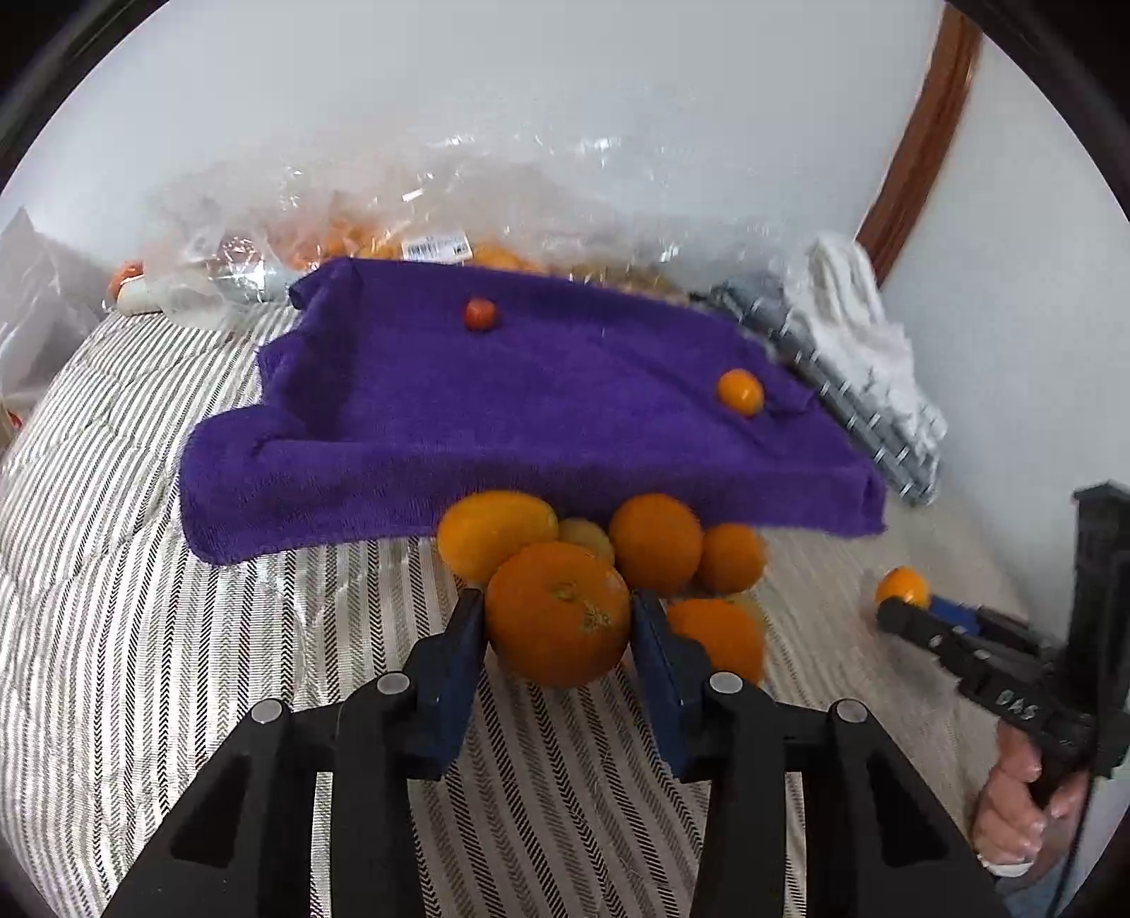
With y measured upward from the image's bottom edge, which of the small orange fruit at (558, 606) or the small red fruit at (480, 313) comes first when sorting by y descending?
the small red fruit
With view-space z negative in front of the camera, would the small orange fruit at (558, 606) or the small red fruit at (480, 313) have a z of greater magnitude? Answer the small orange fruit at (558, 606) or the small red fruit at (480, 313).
the small red fruit
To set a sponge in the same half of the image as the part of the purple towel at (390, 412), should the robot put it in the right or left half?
left
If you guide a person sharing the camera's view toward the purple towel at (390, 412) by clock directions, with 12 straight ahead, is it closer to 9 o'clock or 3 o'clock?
9 o'clock
